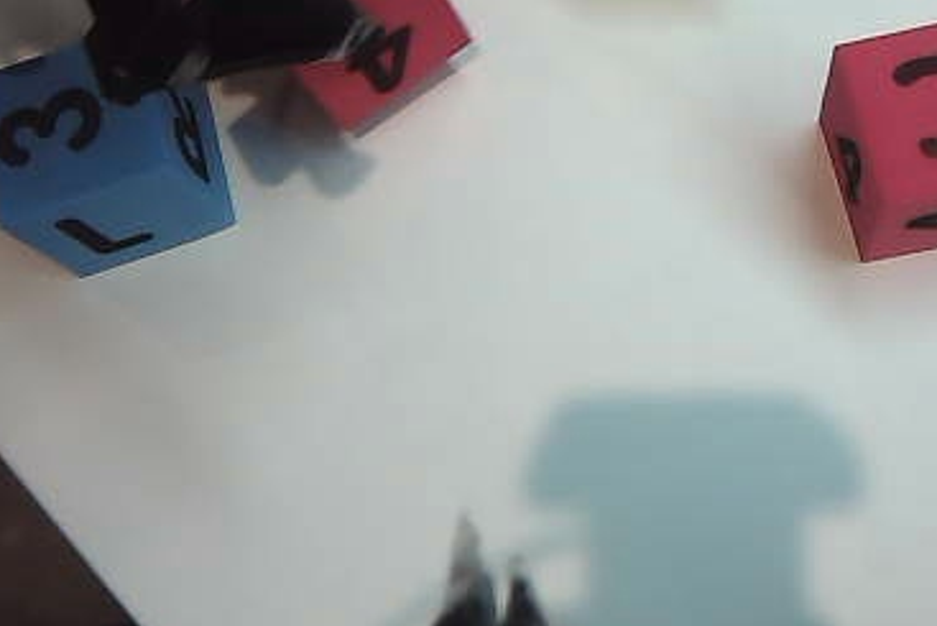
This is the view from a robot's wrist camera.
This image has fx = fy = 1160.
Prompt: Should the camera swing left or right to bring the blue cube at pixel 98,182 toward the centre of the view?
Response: Left

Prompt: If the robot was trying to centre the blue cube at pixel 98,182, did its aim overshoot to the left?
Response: No

